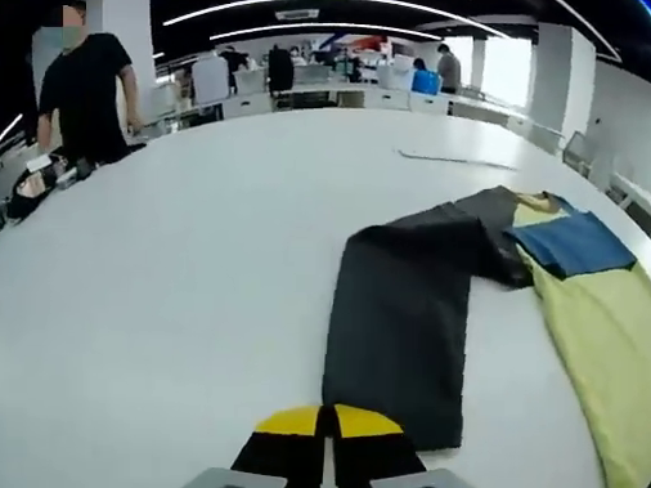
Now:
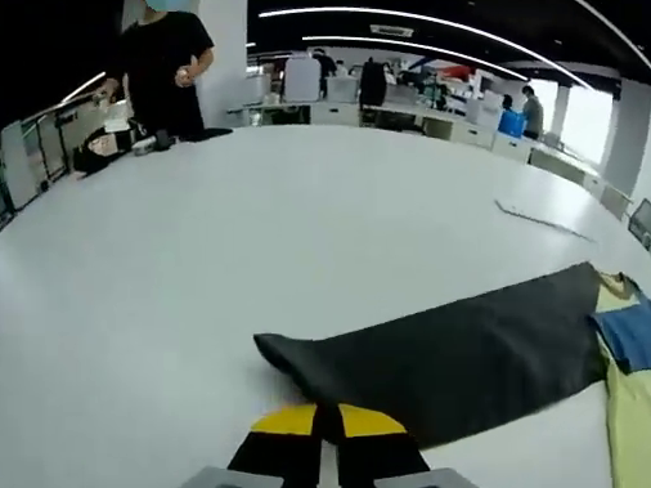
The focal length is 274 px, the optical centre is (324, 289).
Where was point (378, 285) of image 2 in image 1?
[283, 244]
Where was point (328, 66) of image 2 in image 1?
[238, 60]
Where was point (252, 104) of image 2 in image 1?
[166, 114]
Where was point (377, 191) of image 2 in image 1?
[281, 165]
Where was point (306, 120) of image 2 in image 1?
[221, 117]
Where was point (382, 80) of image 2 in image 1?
[289, 65]
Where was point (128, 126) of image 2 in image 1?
[50, 161]
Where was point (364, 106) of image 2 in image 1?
[275, 92]
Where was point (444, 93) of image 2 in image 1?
[357, 65]
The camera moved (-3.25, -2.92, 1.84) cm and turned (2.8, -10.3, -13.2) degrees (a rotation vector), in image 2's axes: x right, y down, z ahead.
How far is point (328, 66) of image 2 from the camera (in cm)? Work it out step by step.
Match in image 1: (238, 60)
Lens distortion: too large to triangulate
Depth ≈ 315.3 cm
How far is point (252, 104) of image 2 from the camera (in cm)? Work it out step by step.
Match in image 1: (166, 114)
Lens distortion: too large to triangulate
Depth ≈ 189.5 cm
